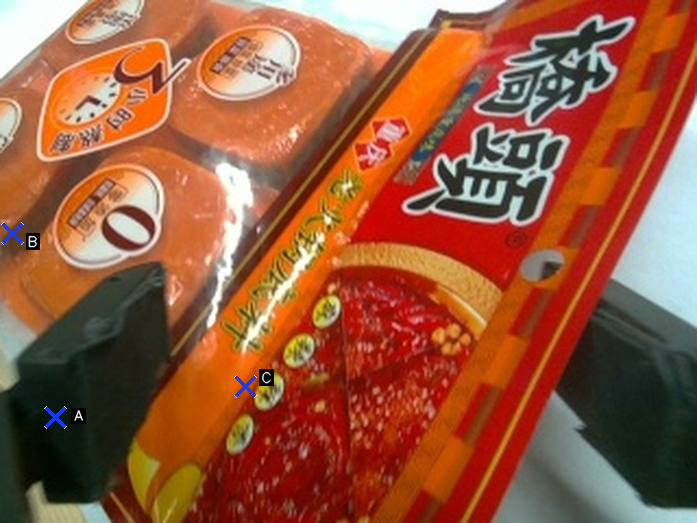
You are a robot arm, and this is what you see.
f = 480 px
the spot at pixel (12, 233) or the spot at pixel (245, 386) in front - The spot at pixel (245, 386)
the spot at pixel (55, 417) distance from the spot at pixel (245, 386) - 0.052 m
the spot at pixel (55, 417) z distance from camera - 0.063 m
